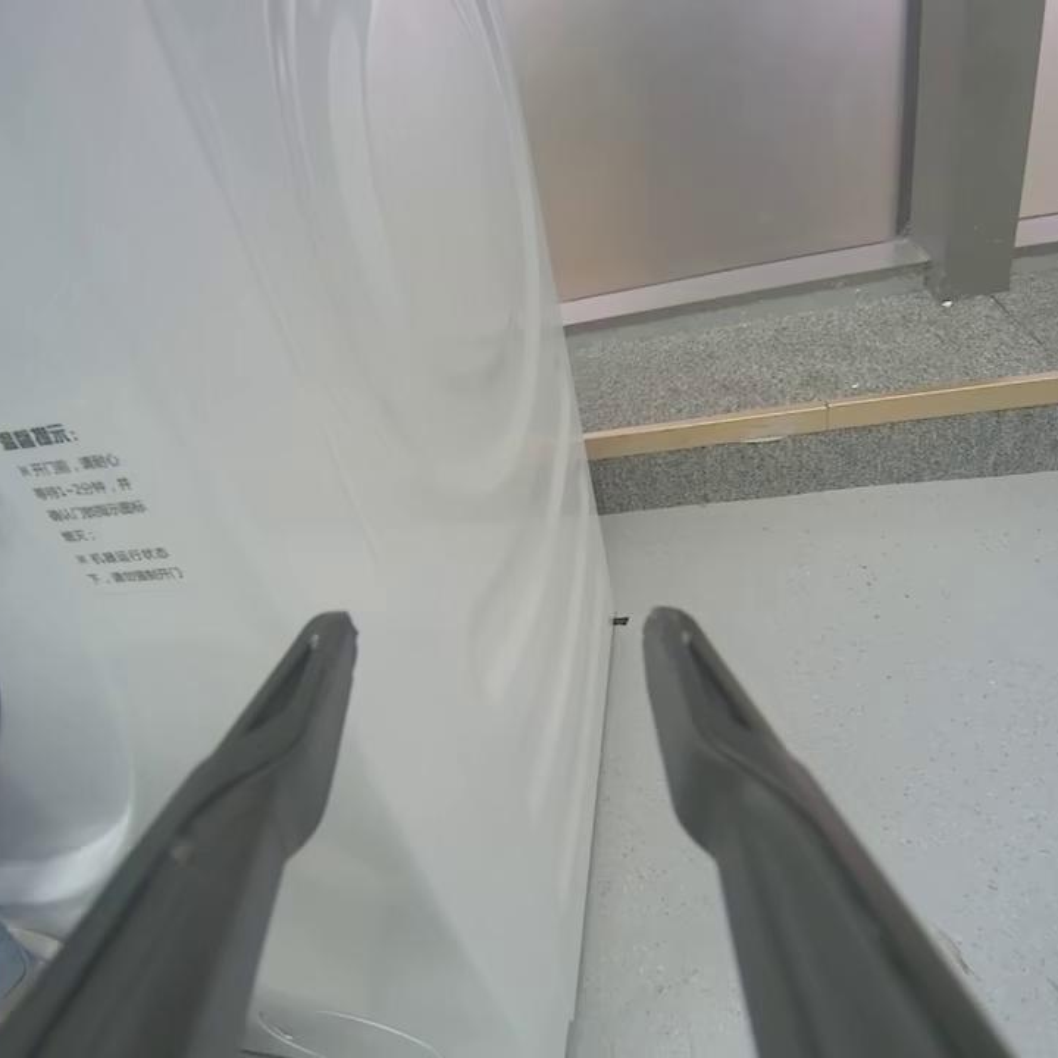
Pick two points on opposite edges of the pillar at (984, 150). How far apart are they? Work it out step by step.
Physical size: about 13.4 cm
Edges: (913, 146), (1026, 153)
Size in the image = sqrt((1026 - 913)^2 + (153 - 146)^2) = 113 px
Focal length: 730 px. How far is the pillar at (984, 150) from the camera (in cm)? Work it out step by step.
Depth = focal length * physical size / size in the image = 730 * 13.4 / 113 = 86.6 cm
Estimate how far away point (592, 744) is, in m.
0.597
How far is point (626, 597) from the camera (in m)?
0.802
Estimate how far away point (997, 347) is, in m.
0.829
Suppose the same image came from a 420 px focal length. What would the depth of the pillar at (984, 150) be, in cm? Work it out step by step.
Depth = focal length * physical size / size in the image = 420 * 13.4 / 113 = 49.8 cm
